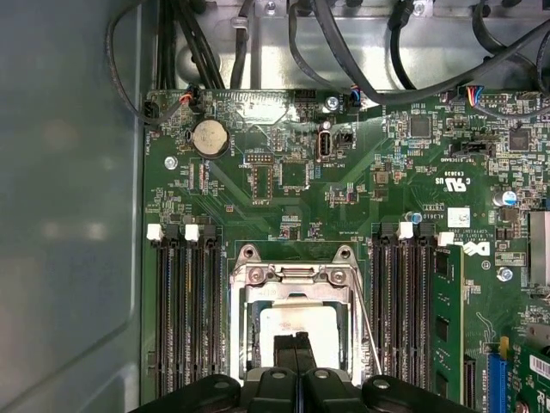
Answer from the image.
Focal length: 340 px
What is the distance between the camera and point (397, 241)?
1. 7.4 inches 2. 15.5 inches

1.

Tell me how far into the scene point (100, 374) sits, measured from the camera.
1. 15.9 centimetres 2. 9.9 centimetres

1.

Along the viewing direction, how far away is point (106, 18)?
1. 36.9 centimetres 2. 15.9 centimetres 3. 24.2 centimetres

2.

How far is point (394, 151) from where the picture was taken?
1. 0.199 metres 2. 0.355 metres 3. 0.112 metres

1.

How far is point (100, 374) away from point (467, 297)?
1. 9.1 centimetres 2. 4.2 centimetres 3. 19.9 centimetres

3.

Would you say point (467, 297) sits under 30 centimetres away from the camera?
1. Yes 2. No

1.

